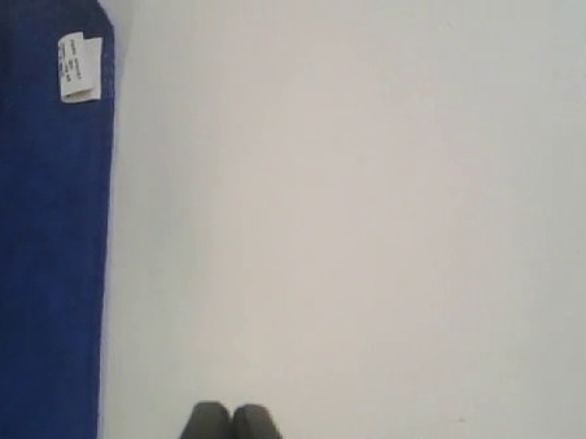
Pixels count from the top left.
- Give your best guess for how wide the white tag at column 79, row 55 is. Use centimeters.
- 1.9 centimeters.
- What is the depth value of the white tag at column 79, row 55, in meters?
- 0.272 meters.
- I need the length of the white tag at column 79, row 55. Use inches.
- 1.2 inches.
